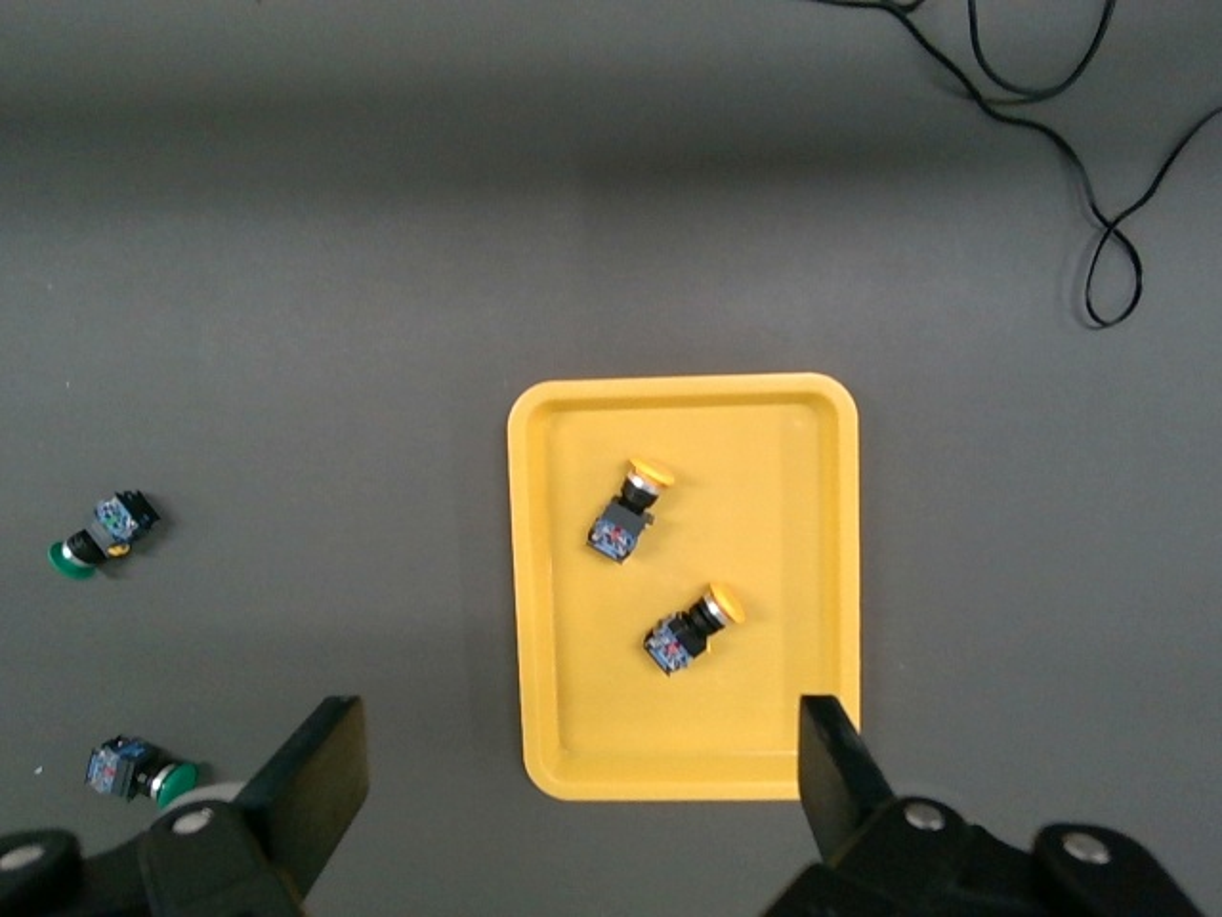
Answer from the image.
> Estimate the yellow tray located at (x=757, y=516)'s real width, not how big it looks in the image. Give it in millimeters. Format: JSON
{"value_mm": 263}
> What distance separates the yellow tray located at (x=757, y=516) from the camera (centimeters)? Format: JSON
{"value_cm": 58.9}
